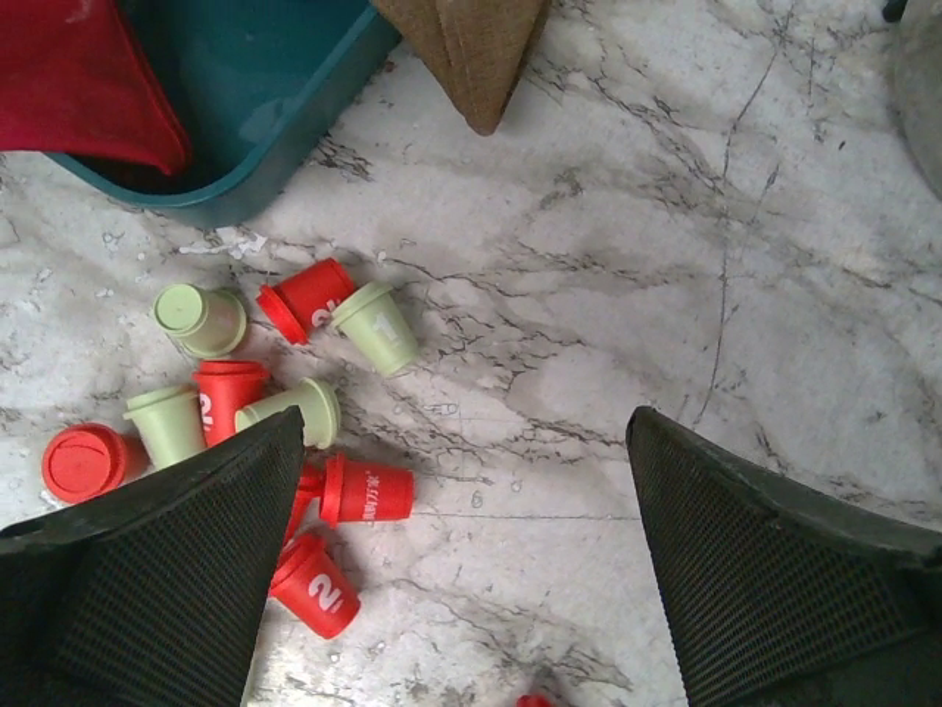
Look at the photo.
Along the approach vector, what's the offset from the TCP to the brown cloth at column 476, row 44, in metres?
0.217
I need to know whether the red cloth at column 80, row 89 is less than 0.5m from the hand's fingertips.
yes
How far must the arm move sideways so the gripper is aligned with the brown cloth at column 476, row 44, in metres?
right 0.006
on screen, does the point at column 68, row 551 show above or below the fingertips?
below
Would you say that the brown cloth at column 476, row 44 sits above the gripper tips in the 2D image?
yes
